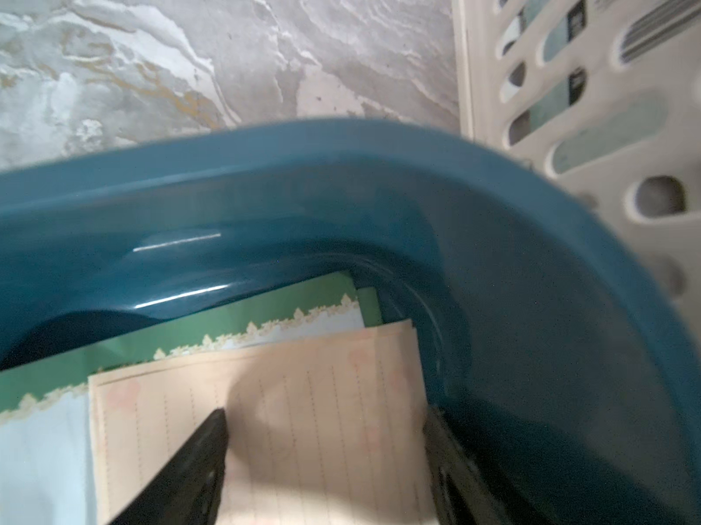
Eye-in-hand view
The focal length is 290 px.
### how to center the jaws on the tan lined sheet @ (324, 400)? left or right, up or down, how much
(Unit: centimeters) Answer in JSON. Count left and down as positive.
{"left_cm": 0.2, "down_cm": -1.2}

